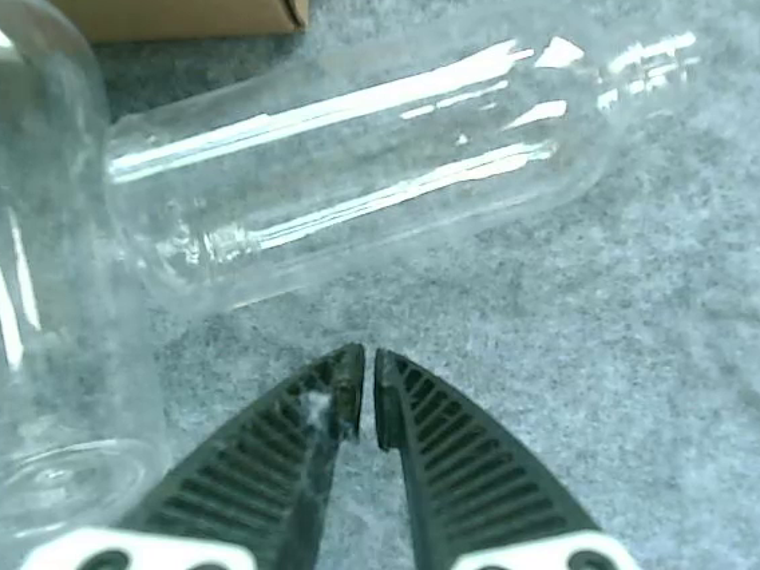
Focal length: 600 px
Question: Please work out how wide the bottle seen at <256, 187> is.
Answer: 5.0 centimetres

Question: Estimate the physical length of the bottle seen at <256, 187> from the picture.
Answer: 14.2 centimetres

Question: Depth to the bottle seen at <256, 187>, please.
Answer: 14.3 centimetres

